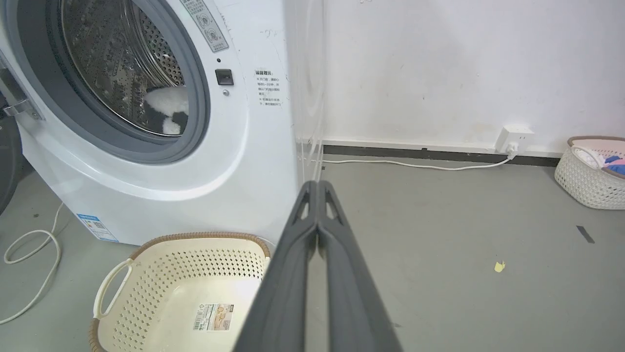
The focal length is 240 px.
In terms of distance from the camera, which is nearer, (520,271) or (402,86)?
(520,271)

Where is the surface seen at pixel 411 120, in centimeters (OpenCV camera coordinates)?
(36.6, -18.9, 86.0)

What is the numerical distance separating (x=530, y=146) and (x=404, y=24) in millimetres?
670

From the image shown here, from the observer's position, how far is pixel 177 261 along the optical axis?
55.3cm

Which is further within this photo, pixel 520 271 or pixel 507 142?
pixel 507 142

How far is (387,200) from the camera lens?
0.80m

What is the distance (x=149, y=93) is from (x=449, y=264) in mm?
904

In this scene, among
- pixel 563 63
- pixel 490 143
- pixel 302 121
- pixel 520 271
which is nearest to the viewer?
pixel 302 121

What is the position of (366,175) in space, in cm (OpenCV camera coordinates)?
(21.0, 1.3, 89.3)

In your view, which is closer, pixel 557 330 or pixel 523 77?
pixel 557 330

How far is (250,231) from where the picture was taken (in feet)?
1.70

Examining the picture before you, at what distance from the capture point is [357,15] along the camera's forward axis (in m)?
0.69

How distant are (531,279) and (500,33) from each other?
683 millimetres

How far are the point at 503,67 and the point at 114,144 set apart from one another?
1.06 metres

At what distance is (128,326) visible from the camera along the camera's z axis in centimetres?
44.8

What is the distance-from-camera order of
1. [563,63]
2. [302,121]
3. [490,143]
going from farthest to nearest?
[490,143]
[563,63]
[302,121]

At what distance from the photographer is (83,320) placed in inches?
20.76

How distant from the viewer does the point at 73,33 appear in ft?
1.44

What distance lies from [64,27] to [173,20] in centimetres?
30.7

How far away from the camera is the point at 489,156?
89.4 cm

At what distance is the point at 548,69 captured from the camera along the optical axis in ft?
2.33

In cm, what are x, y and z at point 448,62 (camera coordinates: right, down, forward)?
(43.4, -34.4, 73.6)

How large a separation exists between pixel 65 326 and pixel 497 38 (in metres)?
1.36
